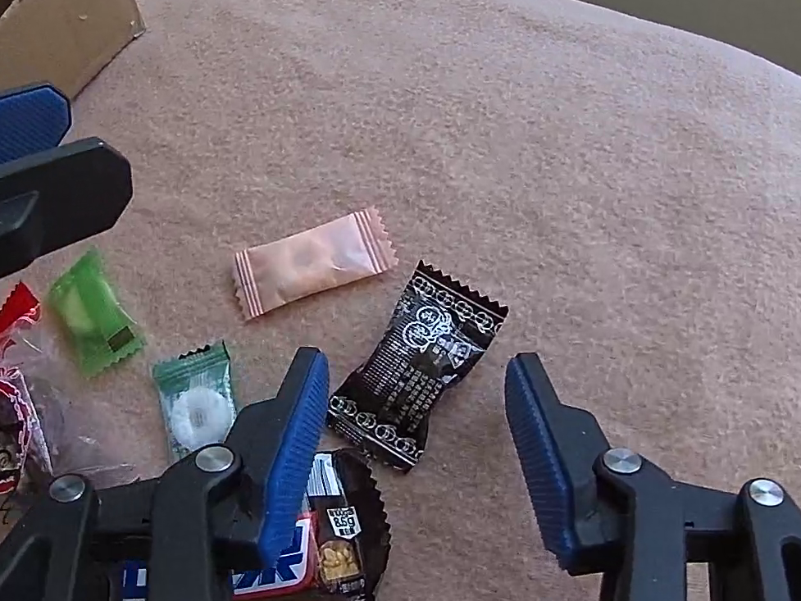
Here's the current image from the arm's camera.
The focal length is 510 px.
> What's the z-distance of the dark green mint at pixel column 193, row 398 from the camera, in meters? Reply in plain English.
The distance from the camera to the dark green mint at pixel column 193, row 398 is 0.127 meters.
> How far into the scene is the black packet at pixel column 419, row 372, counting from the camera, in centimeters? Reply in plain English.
Measured from the camera, the black packet at pixel column 419, row 372 is 12.6 centimeters away.
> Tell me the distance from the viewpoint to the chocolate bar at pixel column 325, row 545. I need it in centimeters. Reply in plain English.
In this image, the depth of the chocolate bar at pixel column 325, row 545 is roughly 9.8 centimeters.
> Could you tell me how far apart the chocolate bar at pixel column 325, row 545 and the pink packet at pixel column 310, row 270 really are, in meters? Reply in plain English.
A straight line from the chocolate bar at pixel column 325, row 545 to the pink packet at pixel column 310, row 270 would be 0.077 meters long.
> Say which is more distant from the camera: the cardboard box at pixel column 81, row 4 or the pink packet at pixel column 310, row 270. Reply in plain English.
Of the cardboard box at pixel column 81, row 4 and the pink packet at pixel column 310, row 270, the one farther from the camera is the cardboard box.
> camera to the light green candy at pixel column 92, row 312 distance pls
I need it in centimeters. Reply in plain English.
The light green candy at pixel column 92, row 312 sits 13.9 centimeters from the camera.
